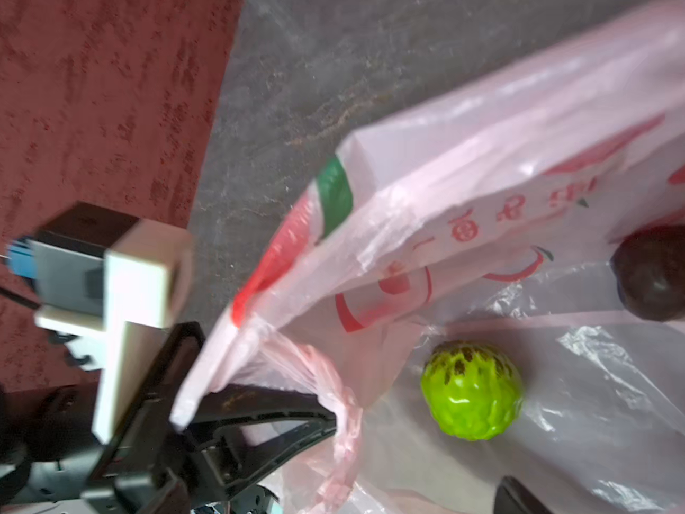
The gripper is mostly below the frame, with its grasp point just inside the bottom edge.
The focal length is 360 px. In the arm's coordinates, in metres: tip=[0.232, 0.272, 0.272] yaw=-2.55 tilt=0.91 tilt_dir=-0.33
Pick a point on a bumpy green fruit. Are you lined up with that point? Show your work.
Bumpy green fruit: at (473, 397)
Going straight down, the gripper lands at: (517, 420)
Gap right in the picture ≈ -0.020 m
Gap up in the picture ≈ 0.016 m
Picture right, in the arm's axes = (cos(yaw), sin(yaw)) = (cos(-2.55), sin(-2.55)) = (-0.830, -0.558)
Picture up, in the arm's axes = (-sin(yaw), cos(yaw)) = (0.558, -0.830)
Move = gap right × picture right + gap up × picture up = -0.020 × (-0.830, -0.558) + 0.016 × (0.558, -0.830) = (0.026, -0.002) m
Goal = tip + move = (0.232, 0.272) + (0.026, -0.002) = (0.258, 0.270) m
Distance to move = √(0.026² + (-0.002)²) = 0.026 m
Lined up (within 0.02 m)? 0.026 ≥ 0.02, so no
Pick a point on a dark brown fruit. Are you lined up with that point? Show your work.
Dark brown fruit: at (673, 272)
Going straight down, the gripper lands at: (517, 420)
Gap right in the picture ≈ 0.100 m
Gap up in the picture ≈ 0.087 m
Picture right, in the arm's axes = (cos(yaw), sin(yaw)) = (cos(-2.55), sin(-2.55)) = (-0.830, -0.558)
Picture up, in the arm's axes = (-sin(yaw), cos(yaw)) = (0.558, -0.830)
Move = gap right × picture right + gap up × picture up = 0.100 × (-0.830, -0.558) + 0.087 × (0.558, -0.830) = (-0.034, -0.128) m
Goal = tip + move = (0.232, 0.272) + (-0.034, -0.128) = (0.198, 0.144) m
Distance to move = √((-0.034)² + (-0.128)²) = 0.132 m
Lined up (within 0.02 m)? 0.132 ≥ 0.02, so no
